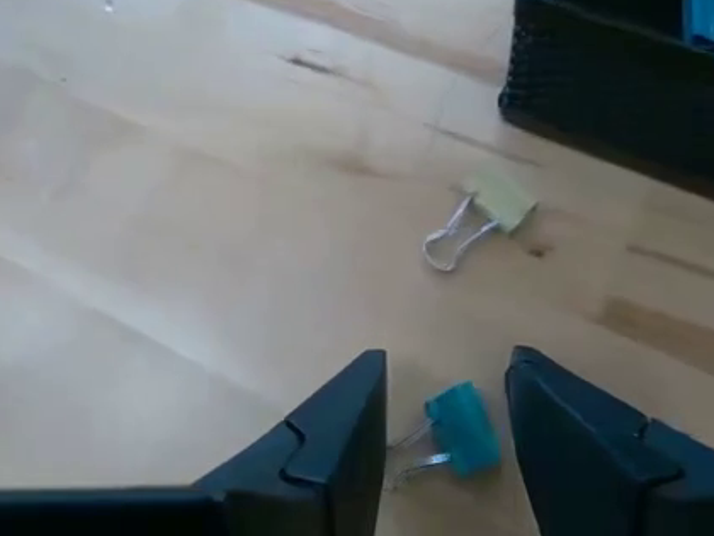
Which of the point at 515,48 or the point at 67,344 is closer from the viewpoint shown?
the point at 515,48

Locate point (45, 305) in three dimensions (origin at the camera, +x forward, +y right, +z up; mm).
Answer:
(130, -70, -9)

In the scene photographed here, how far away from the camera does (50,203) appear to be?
138 millimetres

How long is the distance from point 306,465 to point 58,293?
0.305 ft

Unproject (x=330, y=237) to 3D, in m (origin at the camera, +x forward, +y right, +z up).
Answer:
(0.122, -0.005, 0.007)

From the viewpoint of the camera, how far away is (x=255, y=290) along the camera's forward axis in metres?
0.122

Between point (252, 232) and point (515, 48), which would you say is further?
point (252, 232)

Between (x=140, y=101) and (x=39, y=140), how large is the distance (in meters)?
0.027

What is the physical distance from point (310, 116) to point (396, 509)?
0.288 ft

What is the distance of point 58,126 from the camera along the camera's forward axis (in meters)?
0.144

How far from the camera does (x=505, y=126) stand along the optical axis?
0.122m

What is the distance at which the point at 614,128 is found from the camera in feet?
0.360

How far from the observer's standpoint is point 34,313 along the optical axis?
13.0 centimetres

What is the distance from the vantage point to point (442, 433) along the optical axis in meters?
0.105

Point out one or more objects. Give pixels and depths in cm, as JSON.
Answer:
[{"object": "pale yellow binder clip", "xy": [481, 218], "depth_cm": 11.7}, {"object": "small teal binder clip", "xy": [461, 431], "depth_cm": 10.4}]

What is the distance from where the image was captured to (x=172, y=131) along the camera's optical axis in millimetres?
138

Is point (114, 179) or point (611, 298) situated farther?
point (114, 179)

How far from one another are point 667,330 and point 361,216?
6.7 cm
